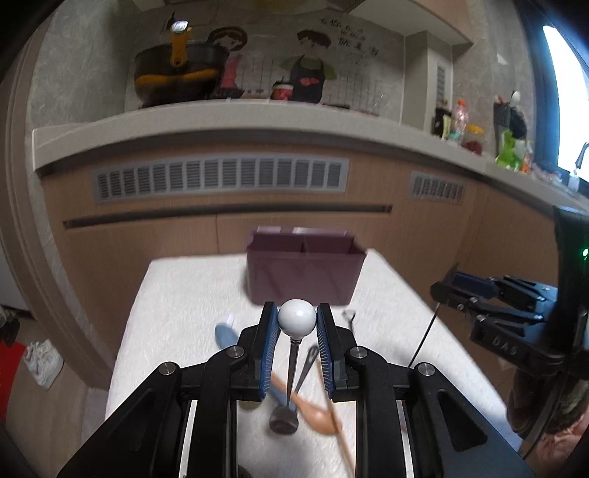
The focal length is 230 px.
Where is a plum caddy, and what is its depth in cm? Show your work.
Pixel: (304, 274)
Edges: (247, 266), (362, 266)
Span in the image = 362 - 247 = 115 px
Physical span: about 17.9 cm
Distance = focal length * physical span / span in the image = 230 * 17.9 / 115 = 35.8 cm
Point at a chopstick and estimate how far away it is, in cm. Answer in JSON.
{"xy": [337, 424], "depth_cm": 19.3}
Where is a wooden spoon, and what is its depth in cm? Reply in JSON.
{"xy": [313, 412], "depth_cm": 20.6}
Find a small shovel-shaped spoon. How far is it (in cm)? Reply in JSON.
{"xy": [351, 322], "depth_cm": 35.2}
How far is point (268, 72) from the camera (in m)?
0.760
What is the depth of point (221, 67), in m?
0.477
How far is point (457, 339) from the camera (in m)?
0.720
